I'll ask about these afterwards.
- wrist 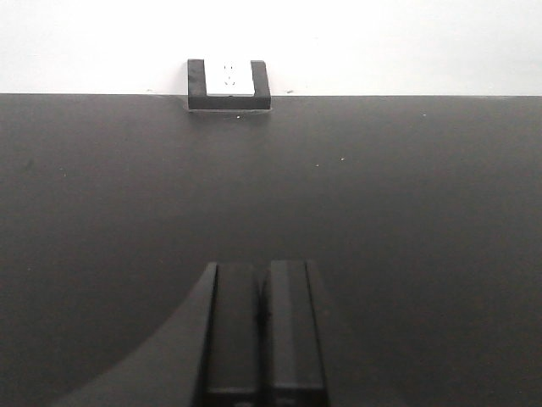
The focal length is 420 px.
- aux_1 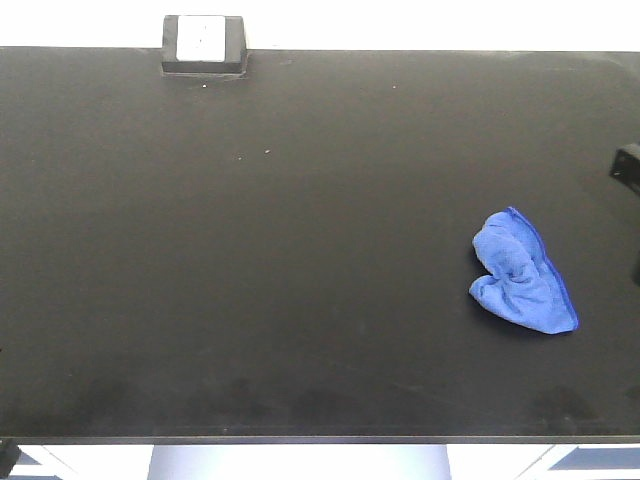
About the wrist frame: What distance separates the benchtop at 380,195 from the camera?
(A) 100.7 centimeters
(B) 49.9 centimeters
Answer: B
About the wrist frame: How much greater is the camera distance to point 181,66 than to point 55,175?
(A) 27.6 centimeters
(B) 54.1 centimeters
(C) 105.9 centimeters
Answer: A
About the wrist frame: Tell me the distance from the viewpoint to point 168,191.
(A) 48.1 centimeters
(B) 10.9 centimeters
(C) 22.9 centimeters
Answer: A
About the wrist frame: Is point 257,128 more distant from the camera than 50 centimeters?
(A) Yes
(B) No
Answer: A
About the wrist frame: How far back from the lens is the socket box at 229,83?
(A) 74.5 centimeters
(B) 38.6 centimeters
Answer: A
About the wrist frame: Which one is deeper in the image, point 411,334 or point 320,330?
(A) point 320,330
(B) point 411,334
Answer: B
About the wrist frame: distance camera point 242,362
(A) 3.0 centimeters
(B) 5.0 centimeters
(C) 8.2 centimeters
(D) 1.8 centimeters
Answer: C
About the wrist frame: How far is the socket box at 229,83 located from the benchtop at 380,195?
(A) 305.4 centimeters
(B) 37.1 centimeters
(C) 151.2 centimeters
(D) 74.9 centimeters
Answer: B
